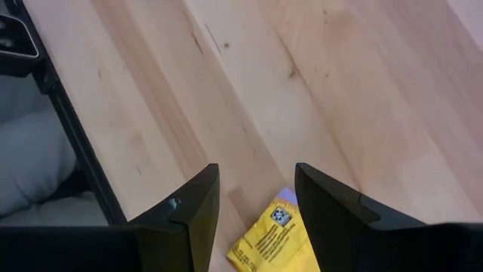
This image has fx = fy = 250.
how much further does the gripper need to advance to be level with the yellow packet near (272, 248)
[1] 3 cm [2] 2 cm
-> [1] 3 cm
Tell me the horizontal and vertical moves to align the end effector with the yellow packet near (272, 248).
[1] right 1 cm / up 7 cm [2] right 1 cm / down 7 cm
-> [2] right 1 cm / down 7 cm
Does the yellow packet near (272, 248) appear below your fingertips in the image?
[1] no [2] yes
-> [2] yes
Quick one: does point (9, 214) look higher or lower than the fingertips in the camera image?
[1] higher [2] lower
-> [2] lower
